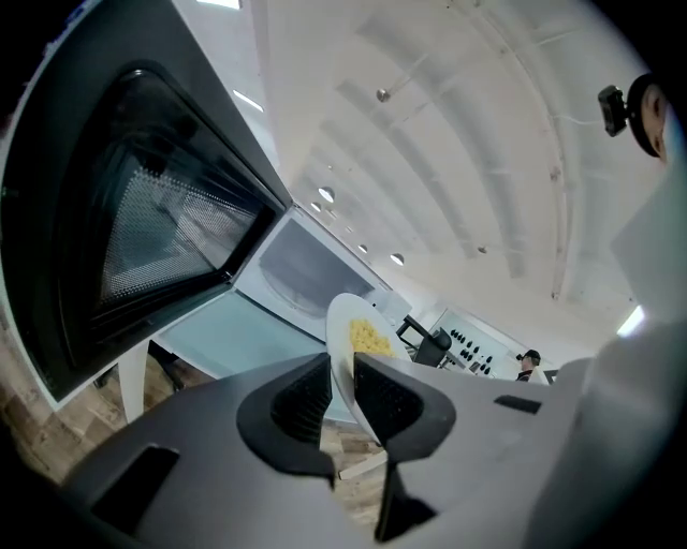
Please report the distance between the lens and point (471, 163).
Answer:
1.978 m
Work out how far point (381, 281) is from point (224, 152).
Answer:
0.413 m
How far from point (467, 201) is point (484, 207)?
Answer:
0.382 m
